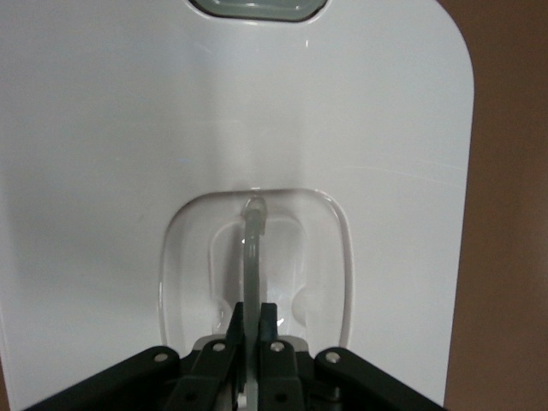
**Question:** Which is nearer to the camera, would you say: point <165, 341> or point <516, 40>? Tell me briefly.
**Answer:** Point <165, 341>, by the look of it.

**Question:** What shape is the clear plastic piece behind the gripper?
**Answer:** It is roughly a square with rounded corners.

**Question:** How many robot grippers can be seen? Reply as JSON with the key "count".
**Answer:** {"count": 1}

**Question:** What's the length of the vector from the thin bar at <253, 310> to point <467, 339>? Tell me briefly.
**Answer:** The distance is about 368mm.

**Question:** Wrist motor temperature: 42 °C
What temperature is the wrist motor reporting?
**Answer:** 42 °C

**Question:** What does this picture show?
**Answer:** A black robot gripper is over a glossy white surface with a clear, recessed plastic piece and a thin grey bar, with a brown surface beside it.

